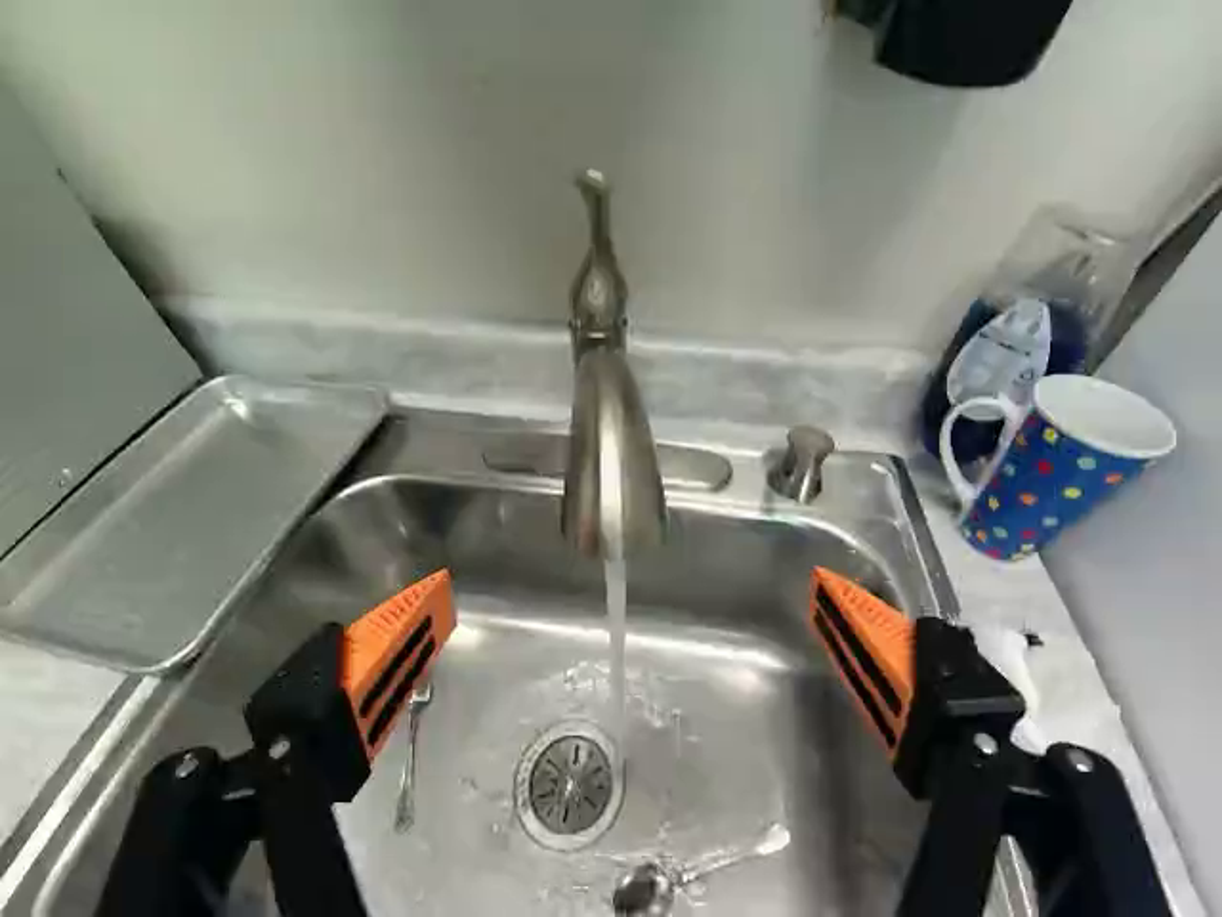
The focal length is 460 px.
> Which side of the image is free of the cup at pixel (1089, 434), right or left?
left
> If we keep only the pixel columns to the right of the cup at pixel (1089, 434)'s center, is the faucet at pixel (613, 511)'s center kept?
no
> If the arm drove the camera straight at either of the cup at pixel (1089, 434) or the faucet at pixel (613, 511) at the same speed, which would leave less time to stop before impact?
the faucet
